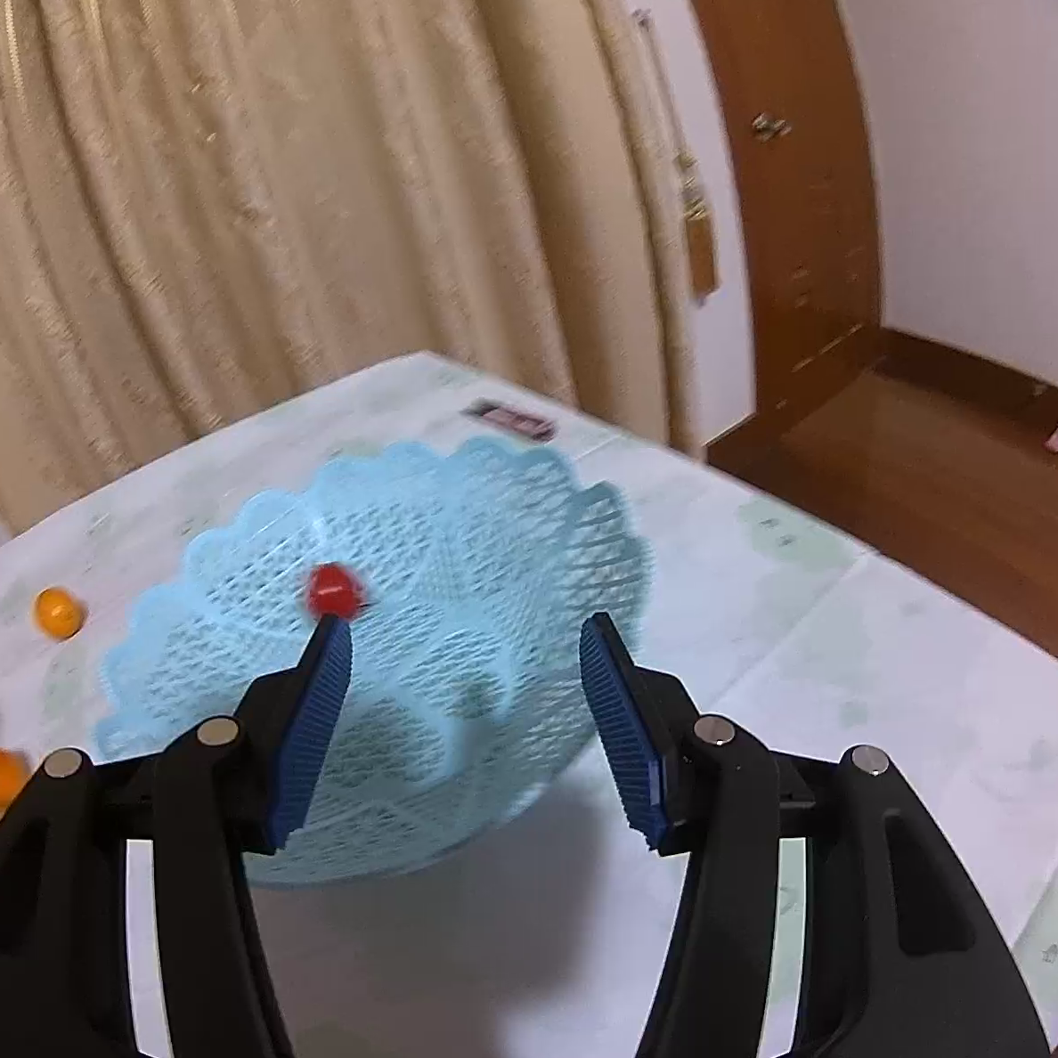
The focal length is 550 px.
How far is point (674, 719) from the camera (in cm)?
7.8
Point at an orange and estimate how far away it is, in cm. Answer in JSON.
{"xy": [58, 611], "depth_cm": 29.5}
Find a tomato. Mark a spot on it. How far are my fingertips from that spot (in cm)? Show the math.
Where the fingertips would meet: pixel (464, 639), depth ≈ 12.9 cm
Tomato: pixel (335, 590), depth ≈ 24.0 cm
Forward = object depth − fingertip depth = 24.0 − 12.9 = 11.1 cm
Right of the fingertips ≈ -5.7 cm
Down from the fingertips ≈ 1.0 cm
Distance = √(forward² + right² + down²) = √(11.1² + (-5.7)² + 1.0²) = 12.5 cm
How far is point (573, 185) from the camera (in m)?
0.756
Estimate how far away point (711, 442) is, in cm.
136.8
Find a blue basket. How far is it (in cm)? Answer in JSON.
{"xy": [484, 558], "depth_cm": 24.9}
